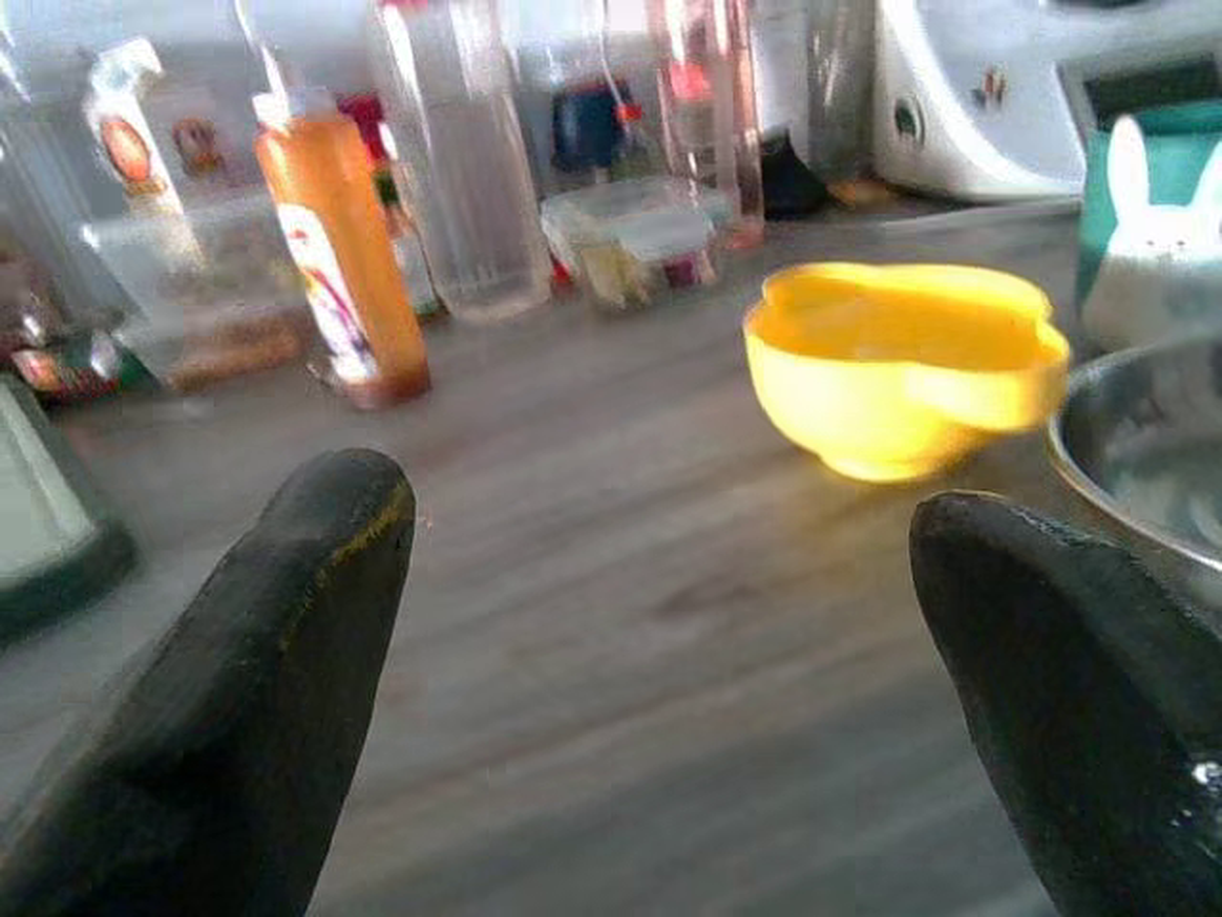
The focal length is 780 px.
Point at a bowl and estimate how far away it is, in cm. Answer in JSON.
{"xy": [892, 367], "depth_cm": 24.8}
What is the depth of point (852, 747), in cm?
19.1
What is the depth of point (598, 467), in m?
0.336
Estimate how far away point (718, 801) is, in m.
0.185
